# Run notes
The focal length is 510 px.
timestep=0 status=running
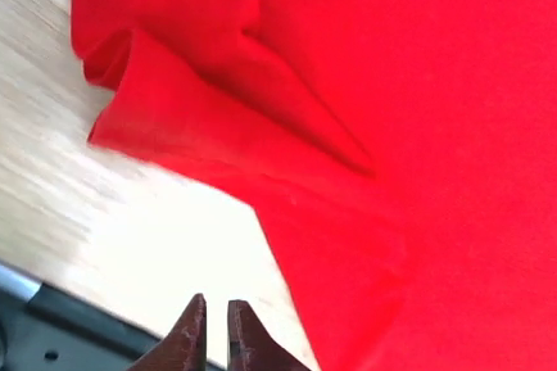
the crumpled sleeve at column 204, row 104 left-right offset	Left by 0.5 centimeters.
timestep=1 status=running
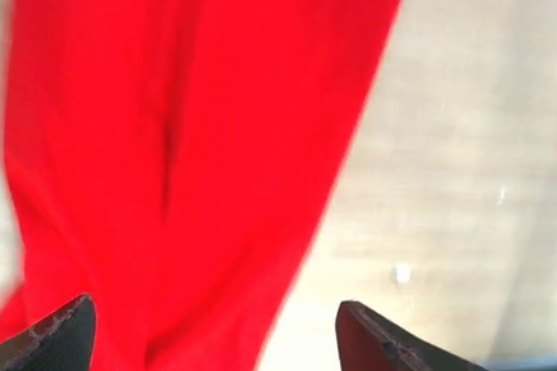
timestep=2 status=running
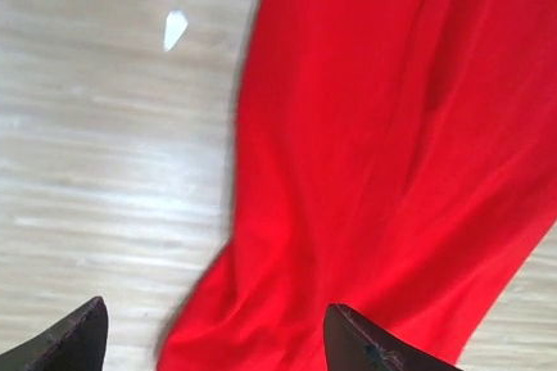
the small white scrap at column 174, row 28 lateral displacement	Left by 2.1 centimeters.
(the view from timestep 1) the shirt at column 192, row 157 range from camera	30.8 centimeters.
